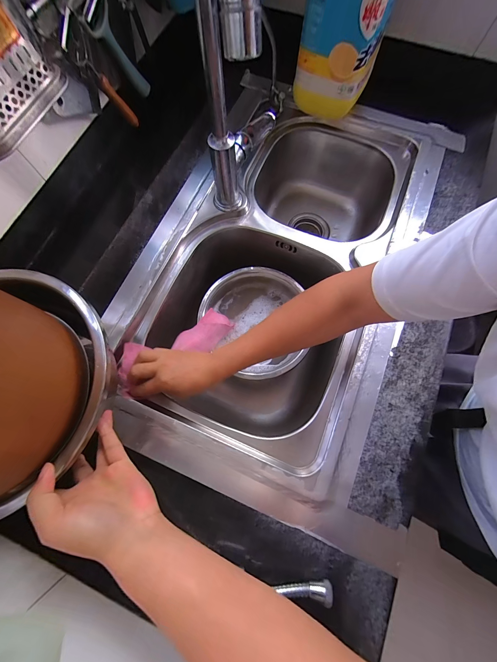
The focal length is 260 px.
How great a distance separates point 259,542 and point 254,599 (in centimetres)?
14.3

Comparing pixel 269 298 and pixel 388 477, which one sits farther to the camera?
pixel 269 298

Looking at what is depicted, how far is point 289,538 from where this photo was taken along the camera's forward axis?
1.107 ft

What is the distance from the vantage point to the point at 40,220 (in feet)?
1.448

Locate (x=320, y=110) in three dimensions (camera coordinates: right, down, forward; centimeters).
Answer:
(14.6, -45.1, 52.4)

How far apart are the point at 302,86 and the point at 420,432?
2.100ft

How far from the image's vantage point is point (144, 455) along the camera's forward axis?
0.366 m

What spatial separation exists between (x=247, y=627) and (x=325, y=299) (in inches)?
11.98

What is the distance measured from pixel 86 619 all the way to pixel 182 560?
0.111 metres

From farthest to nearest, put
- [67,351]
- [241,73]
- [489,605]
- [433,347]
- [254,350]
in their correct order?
[241,73] > [489,605] > [433,347] > [254,350] > [67,351]

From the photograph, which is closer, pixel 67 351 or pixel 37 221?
pixel 67 351

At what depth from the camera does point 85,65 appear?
1.242 ft

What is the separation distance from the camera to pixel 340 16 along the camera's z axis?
14.31 inches

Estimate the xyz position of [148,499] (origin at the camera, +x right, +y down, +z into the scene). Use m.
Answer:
(-0.097, 0.164, 0.249)

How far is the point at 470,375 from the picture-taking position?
460mm

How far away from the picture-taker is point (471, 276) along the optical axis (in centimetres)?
20.1

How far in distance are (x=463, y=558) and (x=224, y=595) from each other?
0.439 m

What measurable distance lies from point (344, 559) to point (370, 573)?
0.034 m

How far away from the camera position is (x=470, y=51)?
0.518 meters

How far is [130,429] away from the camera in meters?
0.382

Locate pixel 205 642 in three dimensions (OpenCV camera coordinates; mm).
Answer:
(-31, 223, 184)

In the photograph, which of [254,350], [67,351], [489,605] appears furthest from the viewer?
[489,605]
